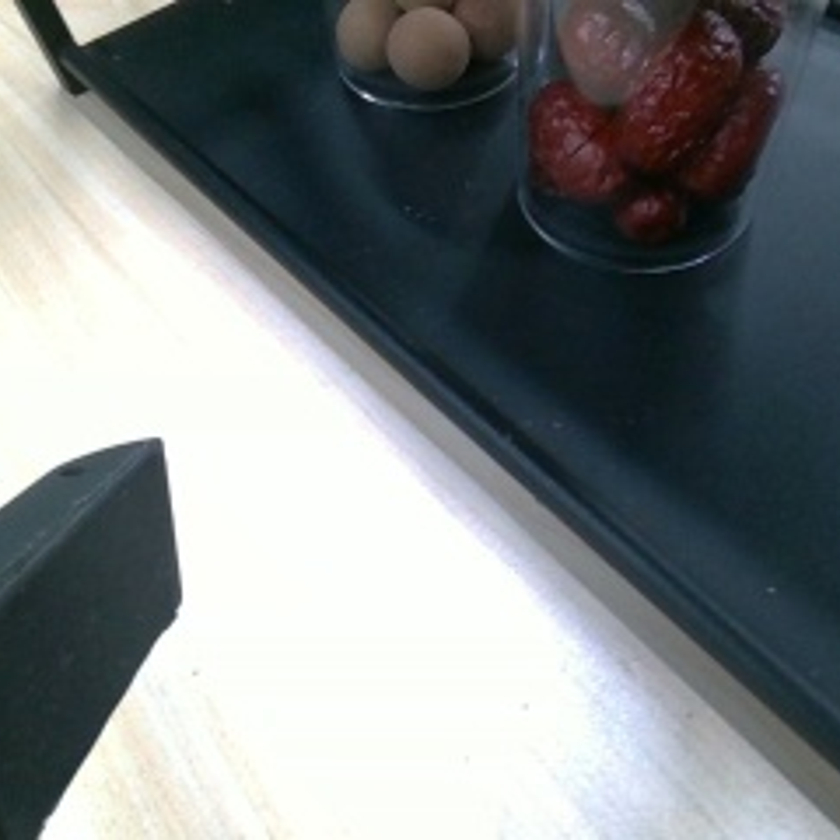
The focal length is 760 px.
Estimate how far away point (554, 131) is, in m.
0.18
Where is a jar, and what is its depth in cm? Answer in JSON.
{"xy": [656, 78], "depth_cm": 15.6}
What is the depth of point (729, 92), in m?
0.16
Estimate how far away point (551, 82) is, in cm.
17.0
